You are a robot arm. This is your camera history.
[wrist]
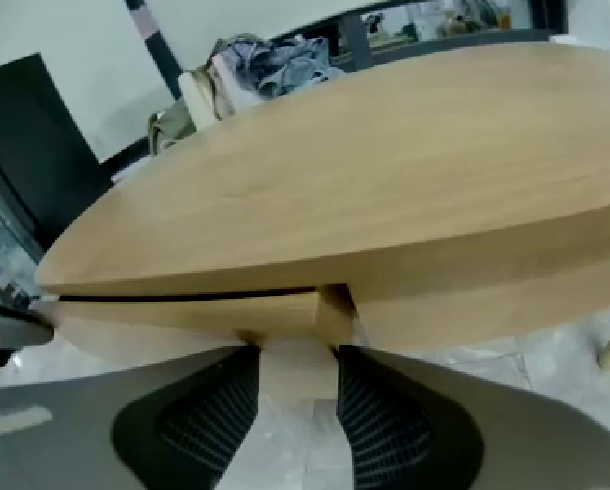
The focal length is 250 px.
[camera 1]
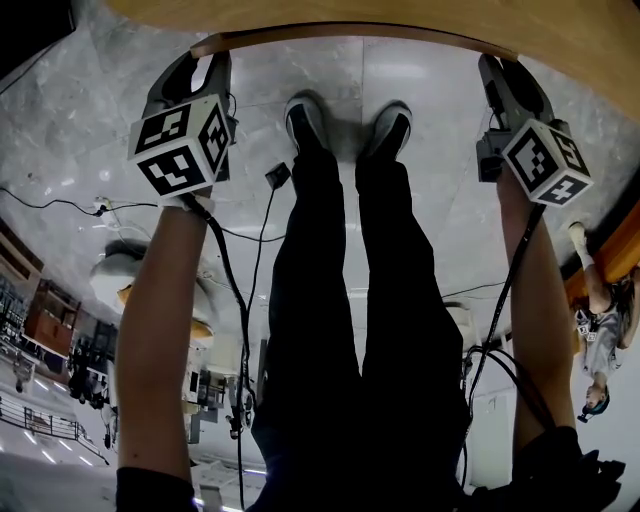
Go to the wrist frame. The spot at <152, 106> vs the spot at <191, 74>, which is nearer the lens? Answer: spot at <191, 74>
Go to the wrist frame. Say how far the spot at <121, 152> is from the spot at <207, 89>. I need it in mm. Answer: 944
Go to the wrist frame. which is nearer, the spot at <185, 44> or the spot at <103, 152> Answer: spot at <185, 44>
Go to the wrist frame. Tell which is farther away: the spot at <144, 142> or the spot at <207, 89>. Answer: spot at <144, 142>
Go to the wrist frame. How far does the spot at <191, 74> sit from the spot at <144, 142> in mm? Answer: 724
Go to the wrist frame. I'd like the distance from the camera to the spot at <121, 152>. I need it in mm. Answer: 1242
